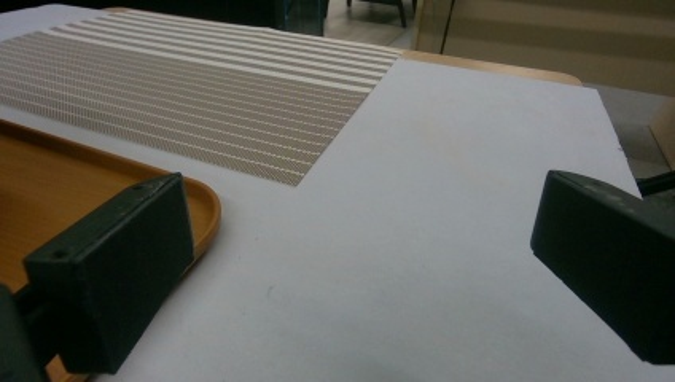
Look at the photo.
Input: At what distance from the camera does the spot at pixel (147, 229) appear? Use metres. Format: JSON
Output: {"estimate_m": 0.068}
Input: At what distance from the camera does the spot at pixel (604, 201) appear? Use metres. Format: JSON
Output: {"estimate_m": 0.072}
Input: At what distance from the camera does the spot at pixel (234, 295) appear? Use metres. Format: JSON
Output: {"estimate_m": 0.159}
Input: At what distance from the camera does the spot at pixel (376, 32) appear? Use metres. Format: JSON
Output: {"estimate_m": 2.990}
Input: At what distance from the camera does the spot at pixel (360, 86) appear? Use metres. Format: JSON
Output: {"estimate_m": 0.340}
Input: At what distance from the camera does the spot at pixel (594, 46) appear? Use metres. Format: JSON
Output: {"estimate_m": 1.244}
